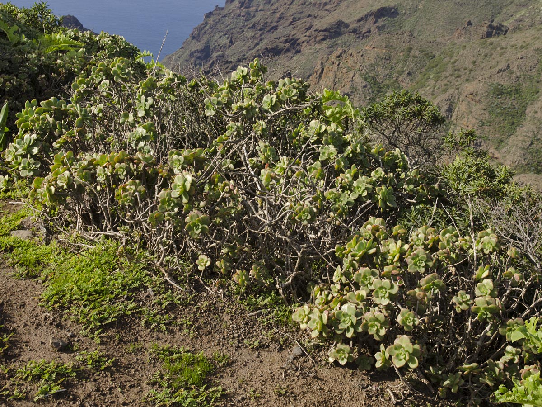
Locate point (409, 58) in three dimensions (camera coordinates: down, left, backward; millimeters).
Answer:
(-13677, -13080, -42594)

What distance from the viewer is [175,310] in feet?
10.1

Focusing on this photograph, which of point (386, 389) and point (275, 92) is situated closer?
point (386, 389)

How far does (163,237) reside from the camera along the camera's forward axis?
10.6 feet

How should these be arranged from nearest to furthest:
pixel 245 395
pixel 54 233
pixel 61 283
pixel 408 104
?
pixel 245 395 < pixel 61 283 < pixel 54 233 < pixel 408 104

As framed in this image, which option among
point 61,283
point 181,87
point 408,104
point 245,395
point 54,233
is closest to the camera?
point 245,395

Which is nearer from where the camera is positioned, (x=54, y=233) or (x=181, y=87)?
(x=54, y=233)

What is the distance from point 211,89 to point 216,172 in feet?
6.00

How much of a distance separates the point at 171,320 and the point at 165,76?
2.30 metres

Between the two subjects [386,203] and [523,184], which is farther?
[523,184]

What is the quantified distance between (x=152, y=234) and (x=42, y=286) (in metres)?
0.82

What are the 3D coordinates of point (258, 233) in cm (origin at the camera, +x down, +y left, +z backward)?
(21, 9, -309)

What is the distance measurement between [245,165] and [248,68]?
4.96 ft

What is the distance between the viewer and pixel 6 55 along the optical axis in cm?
503

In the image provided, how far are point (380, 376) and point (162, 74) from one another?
4191mm

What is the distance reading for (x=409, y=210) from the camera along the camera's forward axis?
11.9ft

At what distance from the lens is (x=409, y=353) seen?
7.88 ft

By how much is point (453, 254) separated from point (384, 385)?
2.92 ft

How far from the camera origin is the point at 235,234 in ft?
10.5

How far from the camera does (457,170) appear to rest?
428 cm

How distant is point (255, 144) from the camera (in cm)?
406

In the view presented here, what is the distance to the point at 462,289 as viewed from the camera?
9.09 feet

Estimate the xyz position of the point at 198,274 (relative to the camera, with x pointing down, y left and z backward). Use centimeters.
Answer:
(53, 54, -336)
